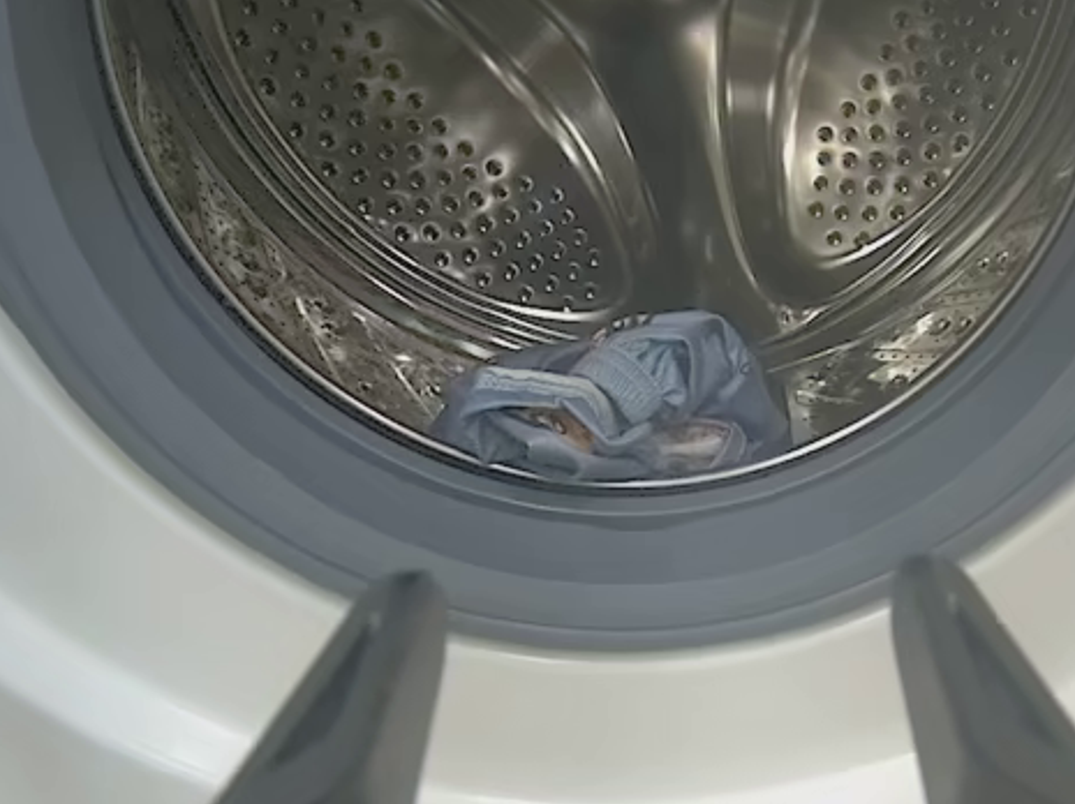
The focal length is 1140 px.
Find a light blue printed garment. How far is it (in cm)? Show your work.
Location: (623, 405)
Edges: (449, 445), (761, 376)
Apparent size = sqrt((761 - 449)**2 + (445 - 376)**2) = 320 px
Real size ~ 11.8 cm
Depth = focal length * real size / apparent size = 1140 * 11.8 / 320 = 42.0 cm
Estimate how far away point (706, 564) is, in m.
0.350
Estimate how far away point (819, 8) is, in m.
0.567
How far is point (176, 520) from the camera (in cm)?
32.2
